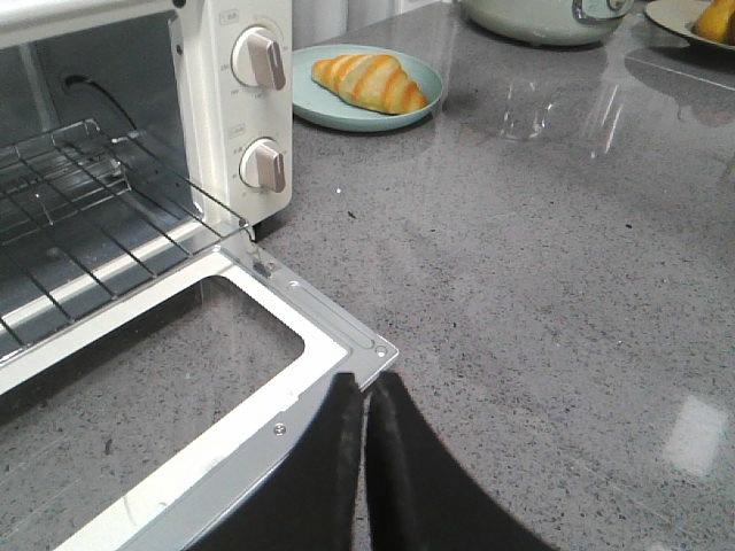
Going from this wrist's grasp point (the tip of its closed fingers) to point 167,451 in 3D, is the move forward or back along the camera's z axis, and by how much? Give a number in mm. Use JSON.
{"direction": "forward", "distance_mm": 194}

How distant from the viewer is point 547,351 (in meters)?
0.384

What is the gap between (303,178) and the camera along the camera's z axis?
528 millimetres

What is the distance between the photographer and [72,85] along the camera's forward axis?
42.7cm

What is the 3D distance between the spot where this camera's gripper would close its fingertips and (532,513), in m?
0.226

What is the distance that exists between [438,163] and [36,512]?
42.6cm

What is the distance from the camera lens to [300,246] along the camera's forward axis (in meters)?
0.452

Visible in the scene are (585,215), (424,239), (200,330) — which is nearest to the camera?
(200,330)

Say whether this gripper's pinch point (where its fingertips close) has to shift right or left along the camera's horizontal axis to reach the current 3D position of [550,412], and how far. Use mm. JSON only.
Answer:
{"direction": "right", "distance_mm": 111}

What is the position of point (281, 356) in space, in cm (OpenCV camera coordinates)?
(-5.6, 6.7, 36.4)

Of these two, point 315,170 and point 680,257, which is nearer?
point 680,257

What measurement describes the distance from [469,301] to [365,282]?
0.254 feet

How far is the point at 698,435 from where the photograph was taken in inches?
13.44

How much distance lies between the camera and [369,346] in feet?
1.088

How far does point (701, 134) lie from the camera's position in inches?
25.45

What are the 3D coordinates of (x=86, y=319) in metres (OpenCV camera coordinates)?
(-0.162, 0.038, 0.328)

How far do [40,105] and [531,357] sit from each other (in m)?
0.417

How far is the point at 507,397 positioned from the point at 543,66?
0.562 metres

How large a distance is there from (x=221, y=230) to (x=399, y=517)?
0.342m

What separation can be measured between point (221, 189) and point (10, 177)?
17.9cm

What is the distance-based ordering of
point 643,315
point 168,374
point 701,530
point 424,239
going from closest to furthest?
point 701,530 < point 168,374 < point 643,315 < point 424,239

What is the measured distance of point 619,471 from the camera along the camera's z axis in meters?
0.320

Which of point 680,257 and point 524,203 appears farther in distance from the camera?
point 524,203

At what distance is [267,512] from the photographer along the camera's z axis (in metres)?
0.067

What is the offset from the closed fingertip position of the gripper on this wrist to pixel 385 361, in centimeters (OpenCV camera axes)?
(1.0, 2.9, 20.7)

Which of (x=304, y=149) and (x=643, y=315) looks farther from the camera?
(x=304, y=149)

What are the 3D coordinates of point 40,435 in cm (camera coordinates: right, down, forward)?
(-17.9, 10.0, 31.3)
